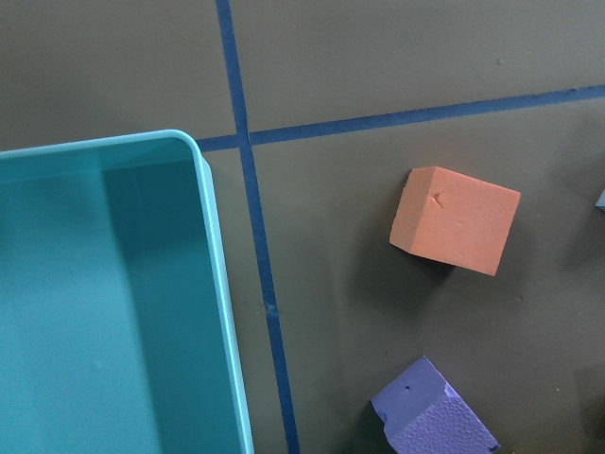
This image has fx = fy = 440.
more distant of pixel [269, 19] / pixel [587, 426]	pixel [587, 426]
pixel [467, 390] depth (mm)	377
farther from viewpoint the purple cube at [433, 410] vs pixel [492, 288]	pixel [492, 288]
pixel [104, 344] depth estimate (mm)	345
